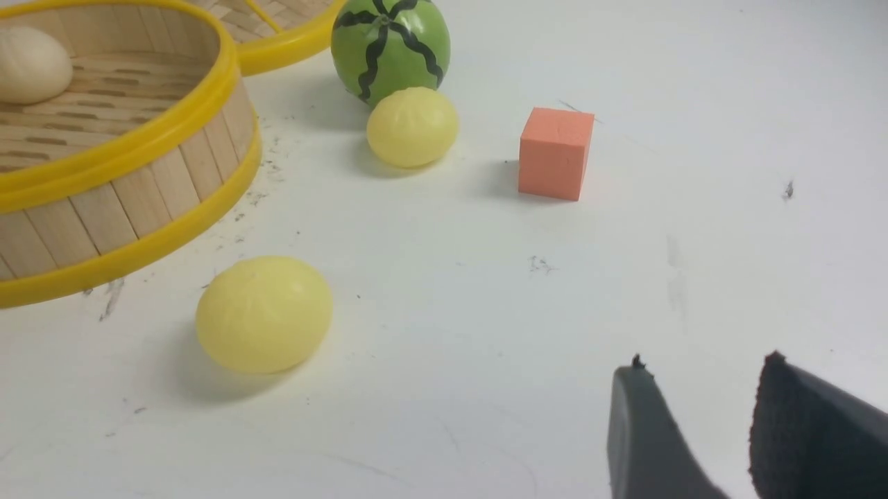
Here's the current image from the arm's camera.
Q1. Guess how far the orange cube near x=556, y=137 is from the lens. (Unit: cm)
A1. I'd estimate 32.3 centimeters.

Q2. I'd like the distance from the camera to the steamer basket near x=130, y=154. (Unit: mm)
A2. 287 millimeters.

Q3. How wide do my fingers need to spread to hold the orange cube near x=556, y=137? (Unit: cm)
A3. I'd put it at 3.5 centimeters.

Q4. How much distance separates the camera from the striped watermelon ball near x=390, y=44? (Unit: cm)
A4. I'd estimate 36.5 centimeters.

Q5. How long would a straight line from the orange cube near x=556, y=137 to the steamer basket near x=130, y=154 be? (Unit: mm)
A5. It's about 203 millimeters.

